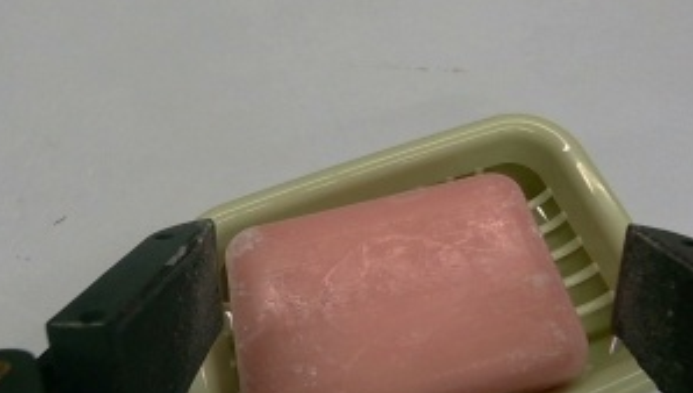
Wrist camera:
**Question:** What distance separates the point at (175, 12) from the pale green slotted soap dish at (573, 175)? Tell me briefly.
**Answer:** ~18.8 cm

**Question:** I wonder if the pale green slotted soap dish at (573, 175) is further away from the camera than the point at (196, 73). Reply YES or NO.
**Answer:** NO

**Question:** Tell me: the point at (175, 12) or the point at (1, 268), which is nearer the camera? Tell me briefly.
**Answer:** Going with the point at (1, 268).

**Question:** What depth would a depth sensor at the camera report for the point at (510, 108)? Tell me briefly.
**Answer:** I'd say 19.2 cm.

